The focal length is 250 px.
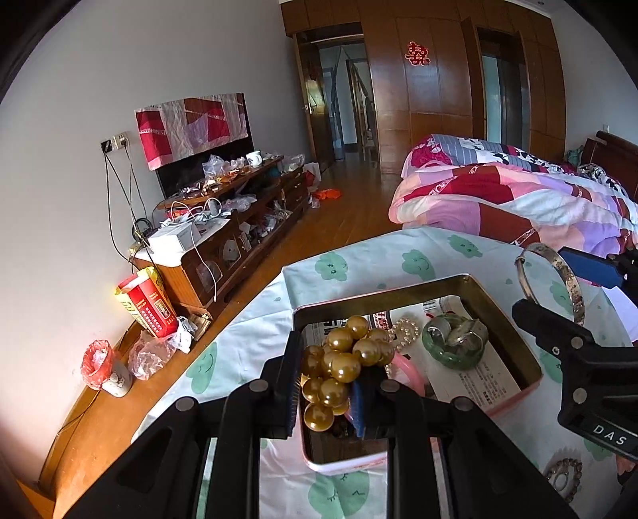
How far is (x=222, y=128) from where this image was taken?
1.318 meters

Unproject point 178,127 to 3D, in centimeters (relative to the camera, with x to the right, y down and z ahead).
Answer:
(-78.5, -81.1, 100.0)

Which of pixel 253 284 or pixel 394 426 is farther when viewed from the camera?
pixel 253 284

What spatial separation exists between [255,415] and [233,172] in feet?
4.580

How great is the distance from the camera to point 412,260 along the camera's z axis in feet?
1.087

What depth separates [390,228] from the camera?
172.1 cm

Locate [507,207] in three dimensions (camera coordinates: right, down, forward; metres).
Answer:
(0.575, -0.210, 0.579)

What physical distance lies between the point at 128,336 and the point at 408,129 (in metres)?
3.275

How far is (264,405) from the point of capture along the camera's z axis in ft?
0.230

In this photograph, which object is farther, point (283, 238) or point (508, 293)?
point (283, 238)

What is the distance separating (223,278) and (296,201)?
971 millimetres

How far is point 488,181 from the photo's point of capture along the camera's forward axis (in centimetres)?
65.7

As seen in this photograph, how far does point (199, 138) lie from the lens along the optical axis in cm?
117.2

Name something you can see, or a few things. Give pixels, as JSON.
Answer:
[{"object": "bunched gold bead bracelet", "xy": [343, 359]}]

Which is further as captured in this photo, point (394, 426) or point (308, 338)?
point (308, 338)

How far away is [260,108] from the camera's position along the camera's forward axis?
1830 mm

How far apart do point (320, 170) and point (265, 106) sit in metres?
1.297

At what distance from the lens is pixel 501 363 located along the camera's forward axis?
181 mm
